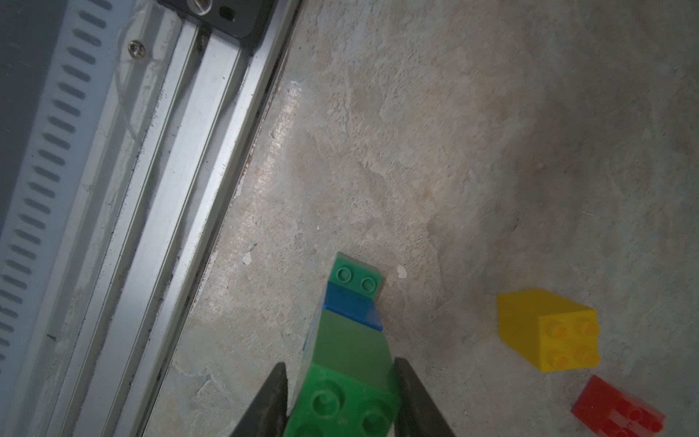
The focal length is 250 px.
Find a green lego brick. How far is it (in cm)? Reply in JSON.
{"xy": [353, 274], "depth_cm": 15.6}
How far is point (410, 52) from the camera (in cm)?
16.2
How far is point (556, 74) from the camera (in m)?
0.16
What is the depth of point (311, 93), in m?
0.17
